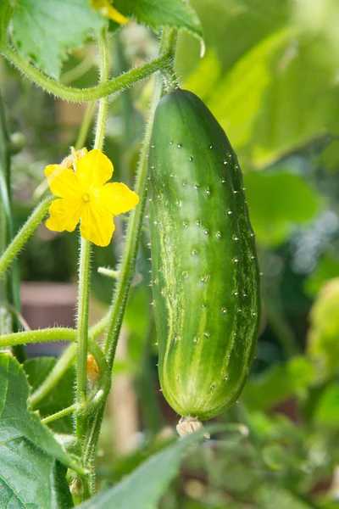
What's the depth of the cucumber at (199, 260) in this frame?
Answer: 42.1 cm
From end to end, how long is the cucumber at (199, 260)?
Answer: 14.5 cm
Would the cucumber at (199, 260) go between two walls 2.6 cm apart? Yes or no?
Answer: no
Depth estimate for the blurred green leaf at (145, 480), please.
Answer: 31.2 cm
Can the hand, opened 2.3 cm, get around the yellow flower at (86, 196)? Yes or no?
Answer: no
Ignore everything else; how wide is the flower petal at (97, 224)?
Answer: 1.4 cm
How far off is the yellow flower at (86, 196) from whoever took this picture?
Answer: 39.3 cm
